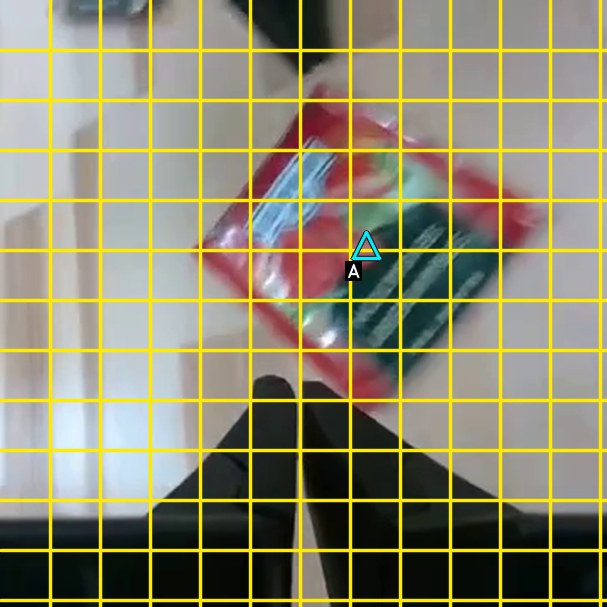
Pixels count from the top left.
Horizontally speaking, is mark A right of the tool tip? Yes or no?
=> Yes
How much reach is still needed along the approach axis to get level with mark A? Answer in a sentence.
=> In the pointing direction, the distance still to close between the jaws and mark A is 50 mm.
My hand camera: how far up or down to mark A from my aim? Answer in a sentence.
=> The end-effector-frame vertical offset from the gripper line to mark A comes out to 19 mm up.
